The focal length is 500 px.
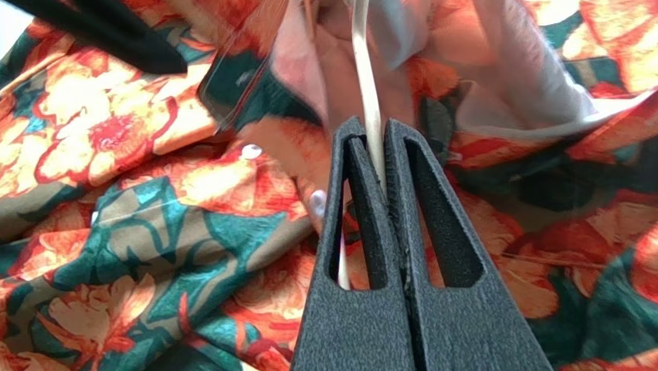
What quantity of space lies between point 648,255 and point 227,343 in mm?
207

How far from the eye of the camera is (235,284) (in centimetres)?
27.5

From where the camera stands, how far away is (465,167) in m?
0.254

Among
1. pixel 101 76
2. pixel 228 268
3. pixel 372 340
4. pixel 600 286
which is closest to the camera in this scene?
pixel 372 340

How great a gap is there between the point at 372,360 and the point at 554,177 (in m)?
0.230

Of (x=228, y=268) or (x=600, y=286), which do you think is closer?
(x=600, y=286)

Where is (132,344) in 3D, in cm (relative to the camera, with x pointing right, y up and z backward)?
(-10.6, -8.5, -27.5)

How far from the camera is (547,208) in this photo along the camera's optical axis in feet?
0.864

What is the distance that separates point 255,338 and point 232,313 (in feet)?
0.069

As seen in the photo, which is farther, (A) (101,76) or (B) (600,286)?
(A) (101,76)

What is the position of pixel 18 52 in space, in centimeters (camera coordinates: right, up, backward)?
(-24.6, 10.6, -39.1)

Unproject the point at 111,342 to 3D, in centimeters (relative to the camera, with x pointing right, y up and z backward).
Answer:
(-12.2, -8.7, -28.6)

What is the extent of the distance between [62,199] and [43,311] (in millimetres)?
70

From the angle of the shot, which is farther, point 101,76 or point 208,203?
point 101,76

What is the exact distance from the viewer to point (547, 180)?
26.5 centimetres

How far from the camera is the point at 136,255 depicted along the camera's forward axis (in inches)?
11.26

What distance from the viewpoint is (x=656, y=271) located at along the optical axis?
0.730 feet

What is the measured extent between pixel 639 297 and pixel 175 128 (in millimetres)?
276

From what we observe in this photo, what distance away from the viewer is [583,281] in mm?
251

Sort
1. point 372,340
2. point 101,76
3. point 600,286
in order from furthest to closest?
1. point 101,76
2. point 600,286
3. point 372,340

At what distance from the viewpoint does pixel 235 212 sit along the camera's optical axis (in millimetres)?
297

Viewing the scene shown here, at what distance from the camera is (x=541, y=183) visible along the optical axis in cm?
26.6

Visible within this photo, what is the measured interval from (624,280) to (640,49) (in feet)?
0.436
